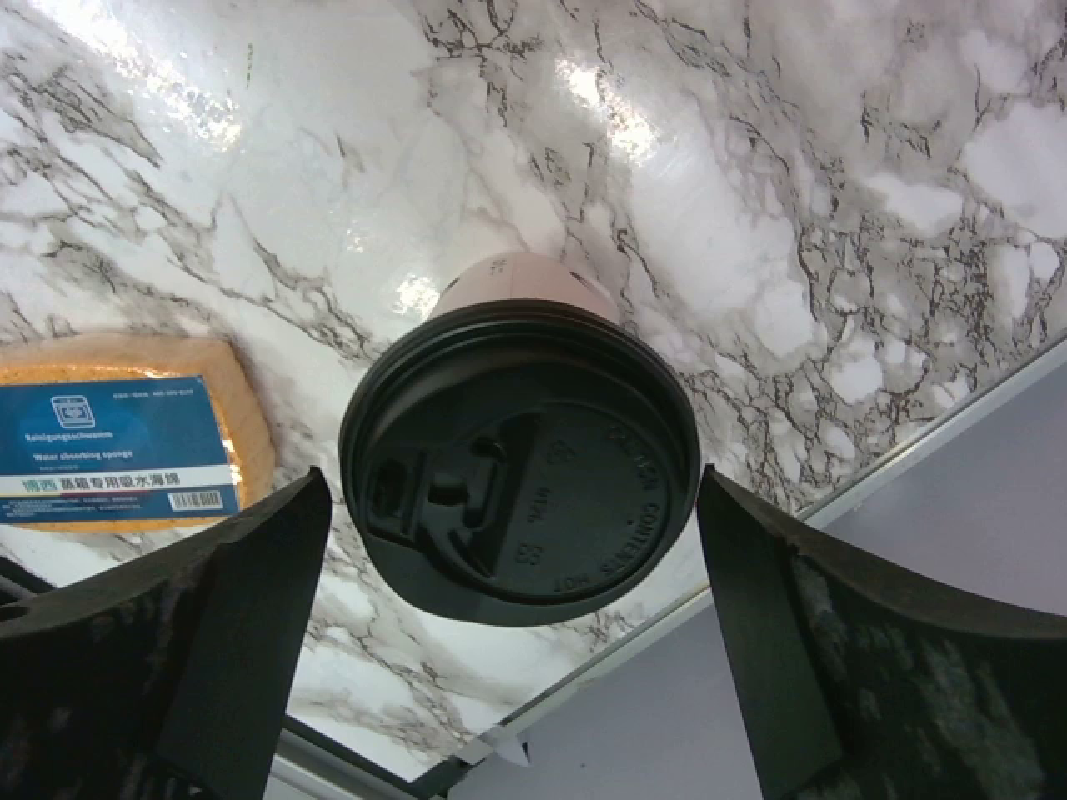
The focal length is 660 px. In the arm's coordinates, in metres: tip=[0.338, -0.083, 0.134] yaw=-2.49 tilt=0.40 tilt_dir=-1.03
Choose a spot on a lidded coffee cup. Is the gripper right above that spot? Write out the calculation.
Lidded coffee cup: pixel (520, 459)
Where the gripper would land: (511, 486)
Offset right in the image ≈ 0.003 m
Offset up in the image ≈ 0.007 m
Image right, in the arm's axes = (cos(yaw), sin(yaw)) = (cos(-2.49), sin(-2.49)) = (-0.795, -0.606)
Image up, in the arm's axes = (-sin(yaw), cos(yaw)) = (0.606, -0.795)
Move = offset right · image right + offset up · image up = 0.003 · (-0.795, -0.606) + 0.007 · (0.606, -0.795) = (0.002, -0.007) m
Goal = tip + move = (0.338, -0.083) + (0.002, -0.007) = (0.340, -0.090) m
Length of the move = √(0.002² + (-0.007)²) = 0.007 m
Lined up (within 0.02 m)? 0.007 < 0.02, so yes
